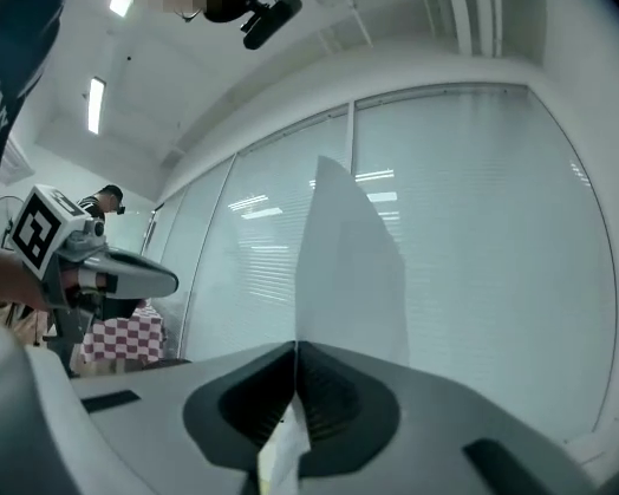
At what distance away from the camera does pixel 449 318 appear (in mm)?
437

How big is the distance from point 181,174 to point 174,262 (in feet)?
6.40

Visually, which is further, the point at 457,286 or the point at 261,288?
the point at 261,288

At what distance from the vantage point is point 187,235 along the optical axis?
152.0 centimetres

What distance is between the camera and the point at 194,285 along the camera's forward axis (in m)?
1.16

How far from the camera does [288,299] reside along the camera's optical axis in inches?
28.83

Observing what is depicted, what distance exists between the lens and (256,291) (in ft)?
2.74

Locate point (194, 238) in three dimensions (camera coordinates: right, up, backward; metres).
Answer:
(-1.022, 0.088, -1.408)

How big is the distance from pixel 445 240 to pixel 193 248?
5.489 feet

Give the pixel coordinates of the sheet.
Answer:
[350,268]

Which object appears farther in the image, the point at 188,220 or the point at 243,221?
the point at 188,220

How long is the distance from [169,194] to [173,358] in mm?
2763

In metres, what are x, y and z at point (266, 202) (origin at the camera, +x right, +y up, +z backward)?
(-0.254, 0.268, -1.023)

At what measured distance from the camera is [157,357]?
3.234 feet

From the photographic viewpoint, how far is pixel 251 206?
3.586 ft

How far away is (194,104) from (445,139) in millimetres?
3039

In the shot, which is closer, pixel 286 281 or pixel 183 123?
pixel 286 281

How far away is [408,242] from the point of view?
57.4 cm
